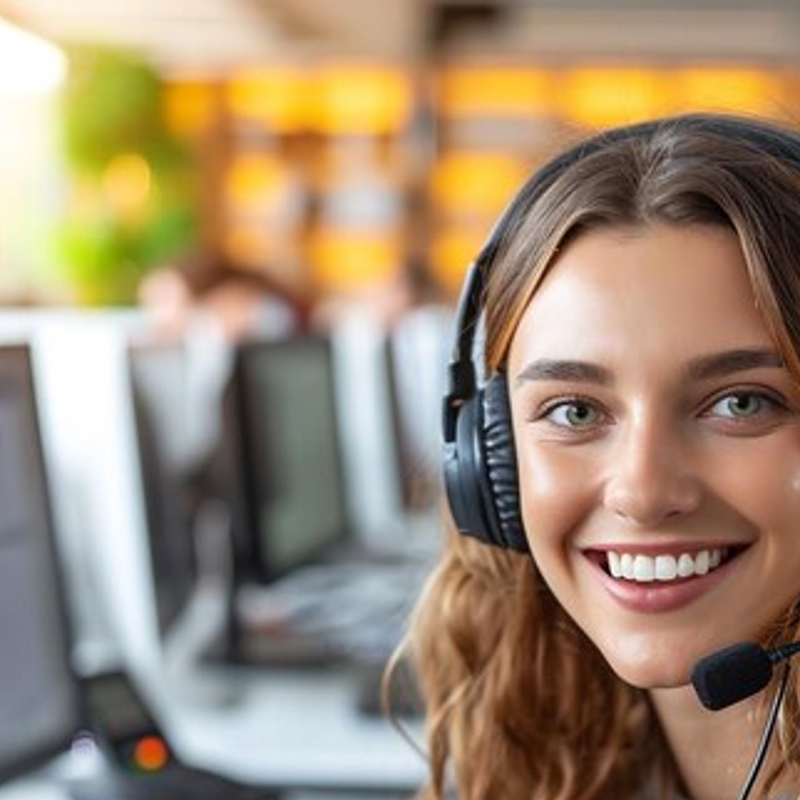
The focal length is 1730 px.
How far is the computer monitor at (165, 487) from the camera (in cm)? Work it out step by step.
Endpoints: (140, 345), (171, 628)
Real span ≈ 37.1 cm
Span in pixels = √((171 - 140)² + (628 - 345)²) = 285 px
Distance from the camera = focal length · real span / span in pixels = 1730 · 37.1 / 285 = 225.2 cm
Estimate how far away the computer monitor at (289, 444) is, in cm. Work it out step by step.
Endpoints: (272, 340), (297, 570)
Real span ≈ 32.8 cm
Span in pixels = √((297 - 272)² + (570 - 340)²) = 231 px
Distance from the camera = focal length · real span / span in pixels = 1730 · 32.8 / 231 = 245.6 cm
